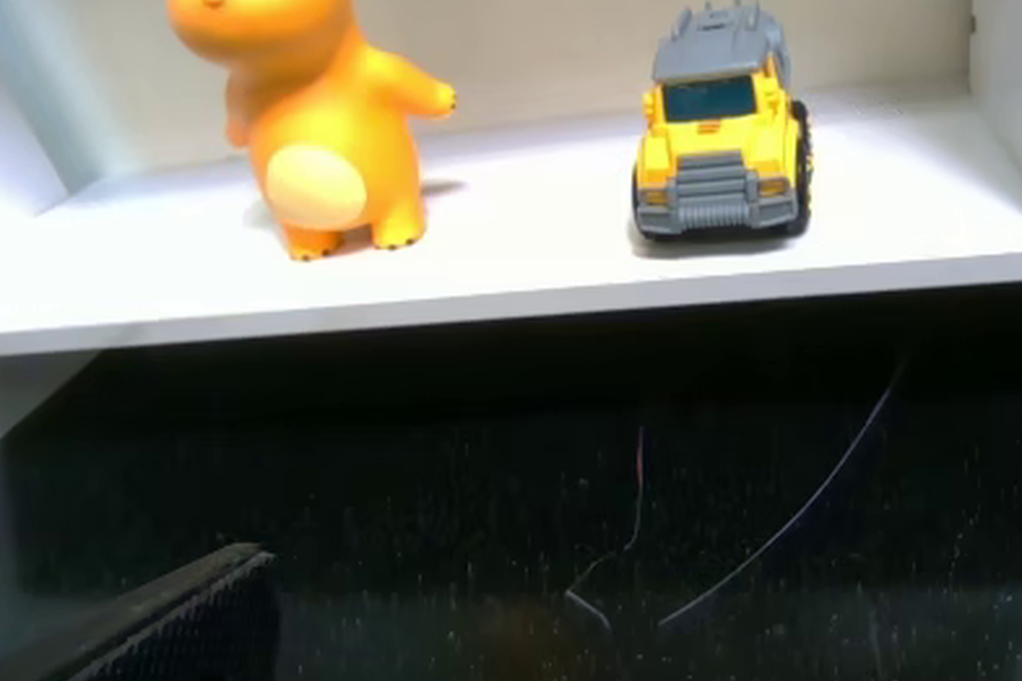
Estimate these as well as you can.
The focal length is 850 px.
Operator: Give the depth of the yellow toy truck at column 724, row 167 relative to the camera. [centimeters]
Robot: about 28.4 centimeters
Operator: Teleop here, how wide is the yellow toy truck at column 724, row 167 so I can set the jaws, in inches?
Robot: about 2.3 inches
